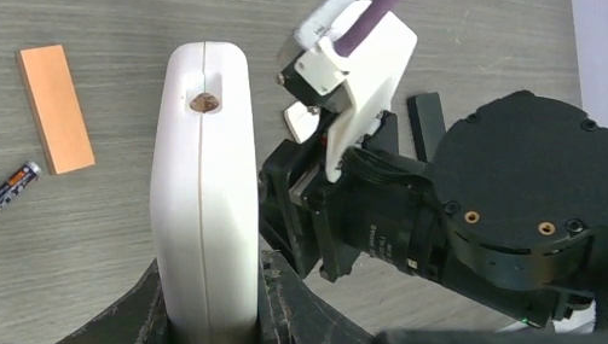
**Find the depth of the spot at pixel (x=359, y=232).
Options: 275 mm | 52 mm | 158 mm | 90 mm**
275 mm

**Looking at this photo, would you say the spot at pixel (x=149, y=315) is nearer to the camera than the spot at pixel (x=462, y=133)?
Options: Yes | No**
Yes

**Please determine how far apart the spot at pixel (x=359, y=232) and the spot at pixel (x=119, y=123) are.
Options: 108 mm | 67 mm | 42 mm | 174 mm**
174 mm

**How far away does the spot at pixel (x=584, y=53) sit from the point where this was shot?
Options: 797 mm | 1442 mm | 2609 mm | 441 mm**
797 mm

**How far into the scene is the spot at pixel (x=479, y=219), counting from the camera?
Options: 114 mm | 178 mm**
178 mm

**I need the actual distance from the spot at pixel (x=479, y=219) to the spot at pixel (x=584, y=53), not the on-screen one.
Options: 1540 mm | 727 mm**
727 mm

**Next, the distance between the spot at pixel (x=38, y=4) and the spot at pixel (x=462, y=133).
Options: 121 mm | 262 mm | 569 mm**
262 mm

